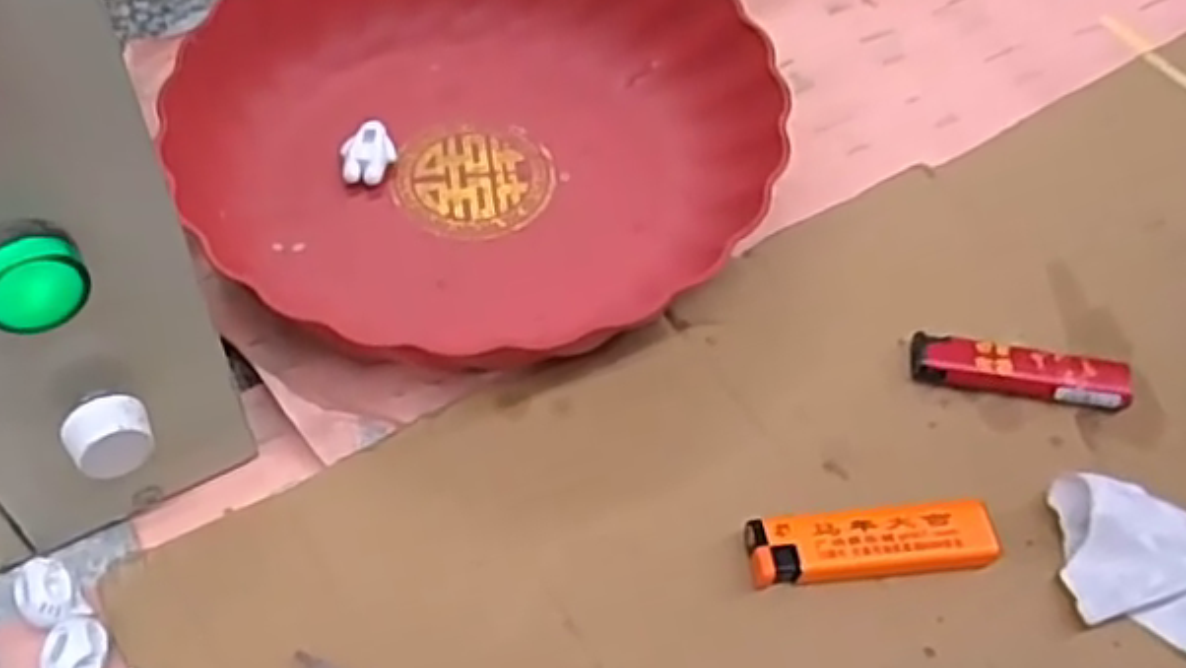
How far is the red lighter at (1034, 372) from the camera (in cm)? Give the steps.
Opposite edges: (908, 355), (1133, 389)
Physical span ≈ 8.4 cm
Span in the image = √((1133 − 908)² + (389 − 355)²) = 228 px
Focal length ≈ 1120 px
Depth = focal length × physical span ÷ span in the image = 1120 × 8.4 ÷ 228 = 41.3 cm
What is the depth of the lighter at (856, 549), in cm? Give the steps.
Opposite edges: (747, 554), (995, 531)
Physical span ≈ 8.4 cm
Span in the image = √((995 − 747)² + (554 − 531)²) = 249 px
Depth = focal length × physical span ÷ span in the image = 1120 × 8.4 ÷ 249 = 37.8 cm
